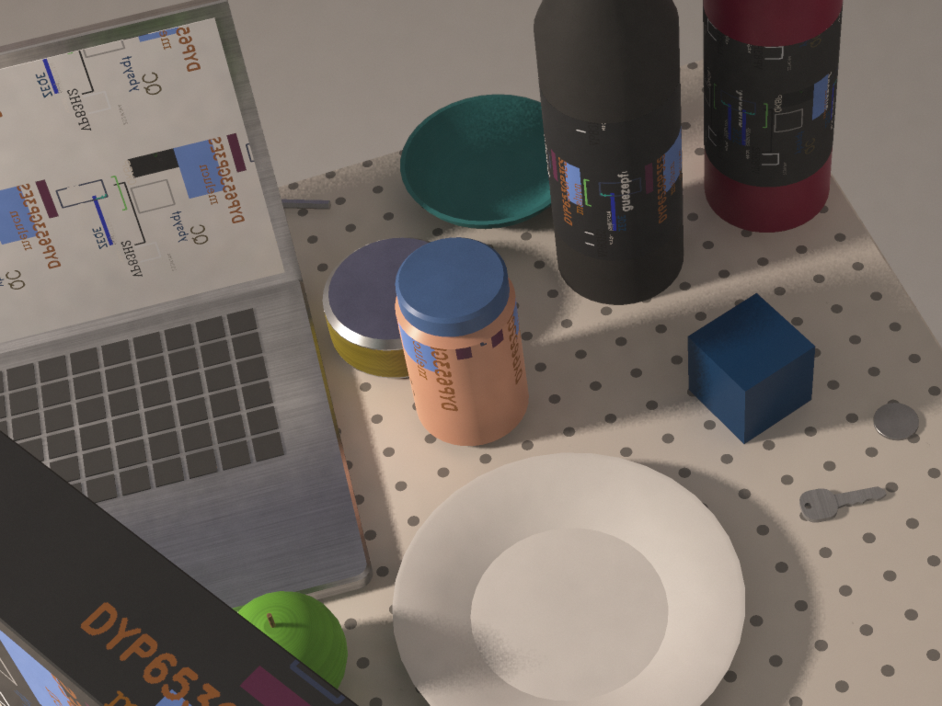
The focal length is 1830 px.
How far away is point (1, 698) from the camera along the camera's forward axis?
76.5 cm

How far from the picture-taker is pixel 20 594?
639 millimetres

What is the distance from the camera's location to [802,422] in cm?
101.5

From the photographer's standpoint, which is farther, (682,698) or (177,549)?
(177,549)

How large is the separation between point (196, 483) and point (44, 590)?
378 mm

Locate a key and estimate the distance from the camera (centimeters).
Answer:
[832,502], 97.7 centimeters

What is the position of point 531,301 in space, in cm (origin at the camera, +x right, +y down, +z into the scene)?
(3.6, -3.0, 108.9)

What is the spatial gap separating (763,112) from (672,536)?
24.5cm

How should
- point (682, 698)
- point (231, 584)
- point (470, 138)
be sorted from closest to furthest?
point (682, 698) → point (231, 584) → point (470, 138)

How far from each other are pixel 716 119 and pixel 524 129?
0.496 feet

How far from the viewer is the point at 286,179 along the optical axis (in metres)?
2.225

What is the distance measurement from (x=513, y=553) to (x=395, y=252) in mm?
206

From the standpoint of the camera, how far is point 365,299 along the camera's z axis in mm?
1057

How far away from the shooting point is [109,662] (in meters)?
0.619

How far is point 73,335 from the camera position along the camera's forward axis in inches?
43.07

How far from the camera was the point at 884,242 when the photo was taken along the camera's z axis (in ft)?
6.777

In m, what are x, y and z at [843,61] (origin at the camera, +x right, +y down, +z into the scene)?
(0.457, -0.359, 2.251)

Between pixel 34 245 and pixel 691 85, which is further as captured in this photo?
pixel 691 85

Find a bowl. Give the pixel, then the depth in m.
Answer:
[479,162], 1.159 m
